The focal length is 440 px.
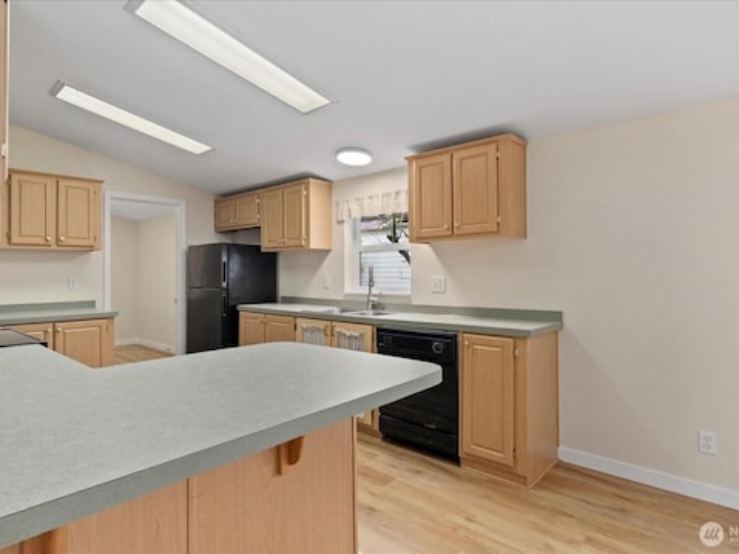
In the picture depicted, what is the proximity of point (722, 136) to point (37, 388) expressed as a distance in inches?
133

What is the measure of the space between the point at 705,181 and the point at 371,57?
199 centimetres

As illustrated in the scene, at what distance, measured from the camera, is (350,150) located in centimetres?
359

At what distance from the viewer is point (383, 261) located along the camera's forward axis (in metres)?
4.15

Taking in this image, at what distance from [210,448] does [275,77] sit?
261 centimetres

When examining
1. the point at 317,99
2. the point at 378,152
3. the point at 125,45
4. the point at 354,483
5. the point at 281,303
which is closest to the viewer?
the point at 354,483

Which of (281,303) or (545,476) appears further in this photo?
(281,303)

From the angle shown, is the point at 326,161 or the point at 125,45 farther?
the point at 326,161

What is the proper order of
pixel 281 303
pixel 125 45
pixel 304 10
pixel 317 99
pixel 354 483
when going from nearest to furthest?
pixel 354 483 → pixel 304 10 → pixel 125 45 → pixel 317 99 → pixel 281 303

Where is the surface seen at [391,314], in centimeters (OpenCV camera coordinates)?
(17, 32, 379)

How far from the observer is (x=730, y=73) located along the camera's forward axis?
7.76 ft

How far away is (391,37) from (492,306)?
2.01 meters

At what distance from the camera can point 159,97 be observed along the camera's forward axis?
3.07m

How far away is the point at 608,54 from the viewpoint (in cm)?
226

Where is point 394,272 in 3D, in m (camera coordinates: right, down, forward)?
(0.21, -0.04, 4.06)

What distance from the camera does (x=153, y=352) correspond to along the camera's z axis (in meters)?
6.60

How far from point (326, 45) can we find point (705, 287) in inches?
97.6

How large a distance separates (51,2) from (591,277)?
11.5 ft

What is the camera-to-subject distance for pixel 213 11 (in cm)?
214

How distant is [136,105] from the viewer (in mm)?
3211

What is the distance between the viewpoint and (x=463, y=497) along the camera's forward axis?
2539 mm

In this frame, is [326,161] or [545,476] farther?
[326,161]

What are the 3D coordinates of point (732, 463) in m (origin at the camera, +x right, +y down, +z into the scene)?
(1.93, 1.00, 2.56)
